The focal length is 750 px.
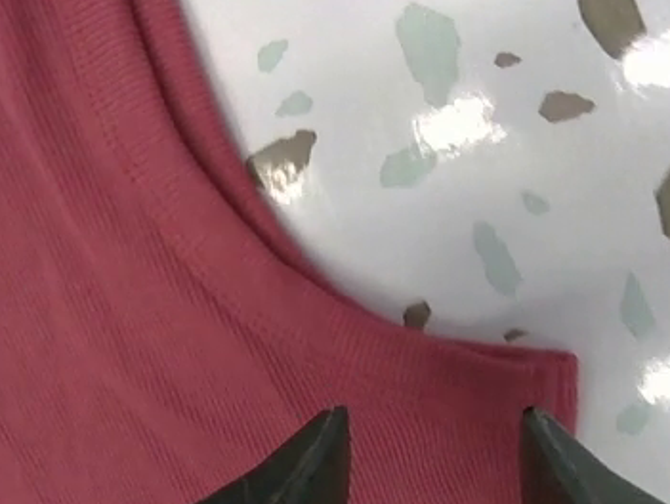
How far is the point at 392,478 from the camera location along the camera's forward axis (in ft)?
0.599

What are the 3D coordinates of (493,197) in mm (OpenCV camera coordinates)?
(35, -12, 166)

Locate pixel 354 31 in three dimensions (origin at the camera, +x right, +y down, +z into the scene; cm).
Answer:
(0.5, -4.7, 16.8)

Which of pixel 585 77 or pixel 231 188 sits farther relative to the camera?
pixel 231 188

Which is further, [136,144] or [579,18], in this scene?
[136,144]

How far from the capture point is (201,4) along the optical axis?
176mm

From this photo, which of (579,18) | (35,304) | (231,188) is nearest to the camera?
(579,18)

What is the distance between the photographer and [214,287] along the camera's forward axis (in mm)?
187

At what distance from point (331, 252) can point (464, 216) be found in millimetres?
32

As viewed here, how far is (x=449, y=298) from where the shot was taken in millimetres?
173

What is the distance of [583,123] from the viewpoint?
15.8cm

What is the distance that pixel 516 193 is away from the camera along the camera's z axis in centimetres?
16.5

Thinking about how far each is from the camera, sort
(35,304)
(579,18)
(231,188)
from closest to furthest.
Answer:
(579,18) → (231,188) → (35,304)

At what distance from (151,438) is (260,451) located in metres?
0.030

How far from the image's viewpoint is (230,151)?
0.588 feet

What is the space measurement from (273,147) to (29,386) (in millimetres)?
94

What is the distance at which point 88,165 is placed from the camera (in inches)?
7.46

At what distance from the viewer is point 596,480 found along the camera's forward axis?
98 mm

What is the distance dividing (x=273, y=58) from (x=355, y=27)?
0.77 inches

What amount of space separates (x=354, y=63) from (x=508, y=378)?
0.078 m

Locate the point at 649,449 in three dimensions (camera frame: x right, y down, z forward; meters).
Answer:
(0.074, 0.046, 0.166)
